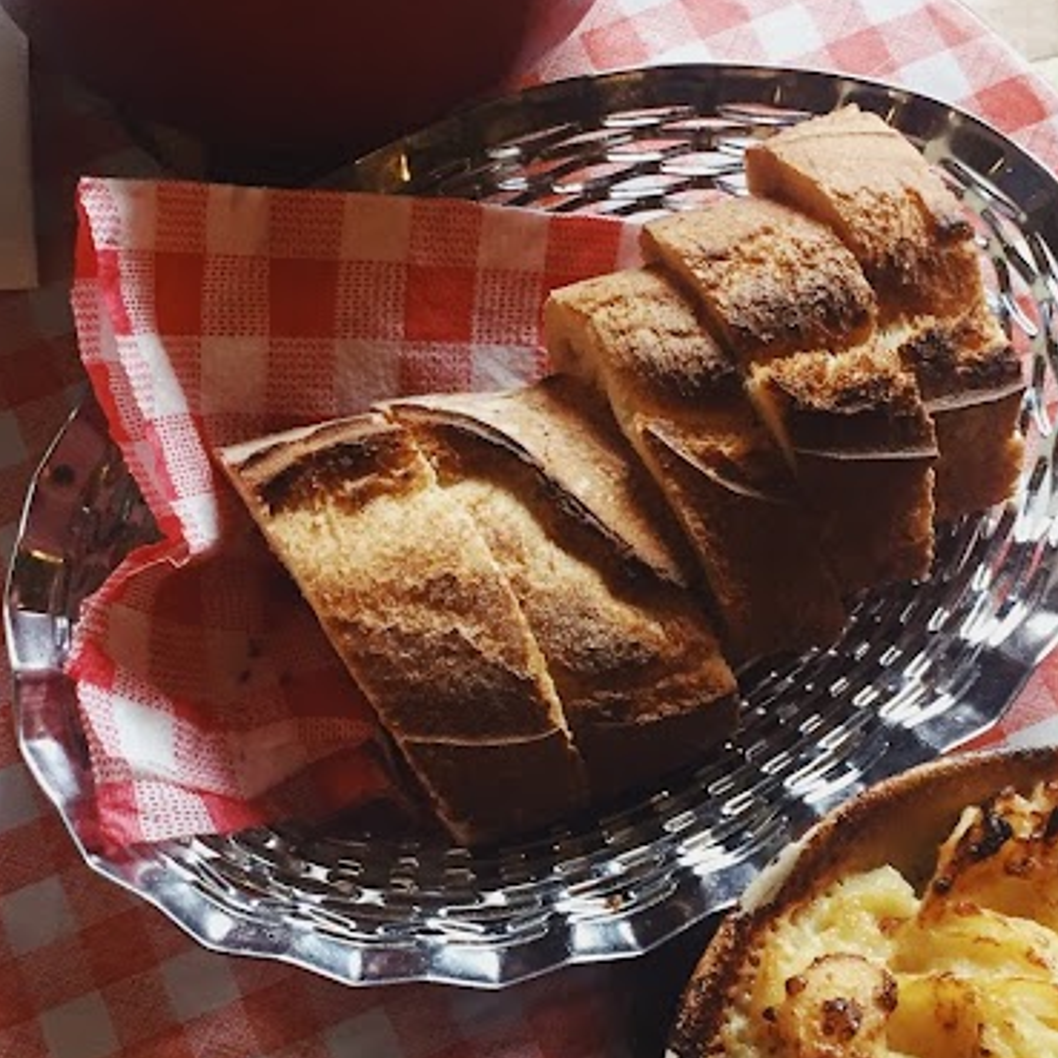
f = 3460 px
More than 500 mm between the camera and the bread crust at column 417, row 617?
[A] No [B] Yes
[B] Yes
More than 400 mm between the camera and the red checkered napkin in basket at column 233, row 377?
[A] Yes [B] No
[A] Yes
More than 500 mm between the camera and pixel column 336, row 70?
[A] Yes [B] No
[A] Yes
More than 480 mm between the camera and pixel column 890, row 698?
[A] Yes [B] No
[A] Yes
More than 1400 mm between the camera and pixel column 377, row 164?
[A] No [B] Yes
[A] No
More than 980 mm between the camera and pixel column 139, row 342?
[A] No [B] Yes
[A] No
